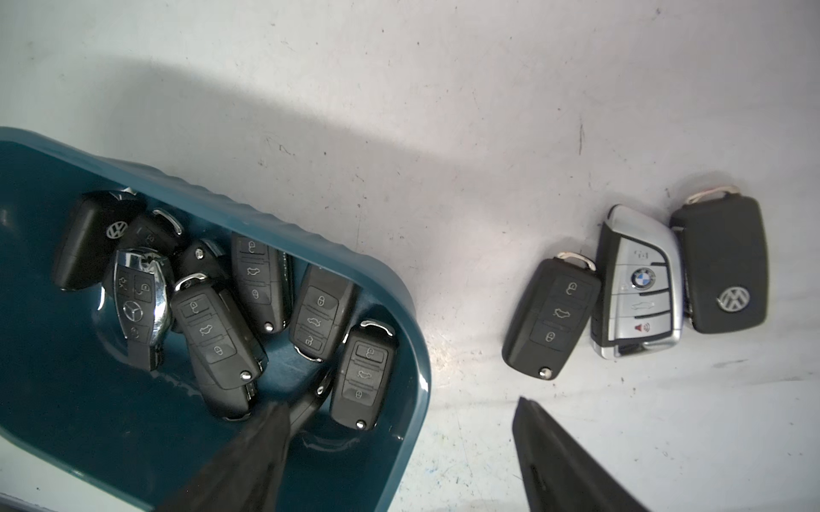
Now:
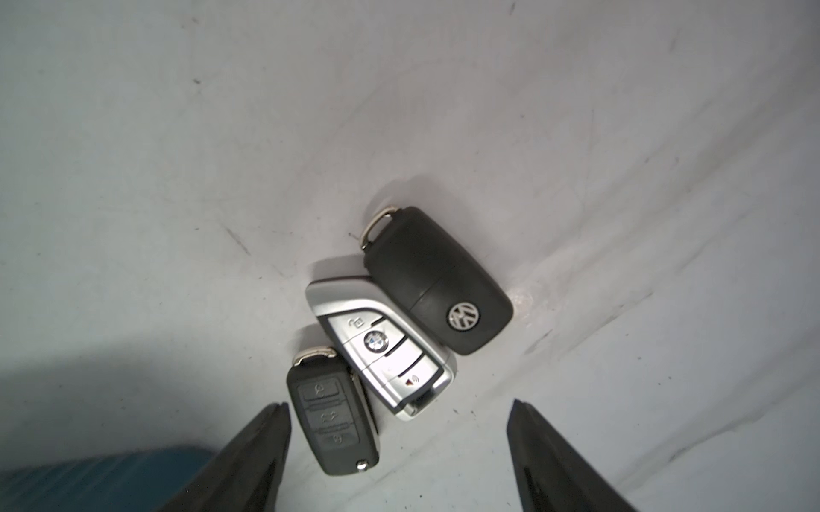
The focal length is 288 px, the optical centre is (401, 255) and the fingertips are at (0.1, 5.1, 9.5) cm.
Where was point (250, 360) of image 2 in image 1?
[502, 235]
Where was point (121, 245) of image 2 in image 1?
[493, 81]
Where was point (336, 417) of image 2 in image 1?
[566, 318]
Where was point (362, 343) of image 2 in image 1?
[631, 273]
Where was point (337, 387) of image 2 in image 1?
[586, 294]
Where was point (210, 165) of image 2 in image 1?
[613, 74]
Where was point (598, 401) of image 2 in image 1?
[733, 441]
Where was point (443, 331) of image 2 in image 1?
[702, 302]
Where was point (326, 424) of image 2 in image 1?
[553, 319]
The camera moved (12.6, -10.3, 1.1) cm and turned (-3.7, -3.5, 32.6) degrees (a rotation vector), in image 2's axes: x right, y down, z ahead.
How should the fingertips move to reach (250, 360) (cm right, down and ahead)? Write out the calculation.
In image 1: (502, 235)
Lens distortion: small
With the camera's turn undone = (502, 235) rotated by (3.7, 3.5, -32.6) degrees = (490, 158)
Disparity in x = 490 − 250 = 240 px
Pixels from centre = 490 − 401 = 89 px
Depth = (focal length × move right − pixels from centre × move ahead) ÷ disparity = (288 × 12.6 − 89 × 1.1) ÷ 240 = (3628.8 − 97.9) ÷ 240 = 3530.9 ÷ 240 = 14.7 cm
Right of the camera ≈ -7.7 cm
Down from the camera ≈ 5.0 cm
From the fingertips = (right, down, depth) − fingertips = (-7.7, 5.0, 14.7) − (0.1, 5.1, 9.5) = (-7.8, -0.1, 5.2) cm
Between the fingers? no
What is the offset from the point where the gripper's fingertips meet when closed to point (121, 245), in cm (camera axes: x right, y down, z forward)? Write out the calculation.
In image 1: (493, 81)
Lens distortion: small
With the camera's turn undone = (493, 81) rotated by (3.7, 3.5, -32.6) degrees = (396, 24)
Disparity in x = 396 − 121 = 275 px
Pixels from centre = 396 − 401 = -5 px
Depth = (focal length × move right − pixels from centre × move ahead) ÷ disparity = (288 × 12.6 − (-5) × 1.1) ÷ 275 = (3628.8 − (-5.5)) ÷ 275 = 3634.3 ÷ 275 = 13.2 cm
Right of the camera = (x − centre x) × depth ÷ focal length = (121 − 401) × 13.2 ÷ 288 = -12.8 cm
Down from the camera = (y − centre y) × depth ÷ focal length = (245 − 255) × 13.2 ÷ 288 = -0.5 cm
From the fingertips = (right, down, depth) − fingertips = (-12.8, -0.5, 13.2) − (0.1, 5.1, 9.5) = (-12.9, -5.6, 3.7) cm
Between the fingers? no
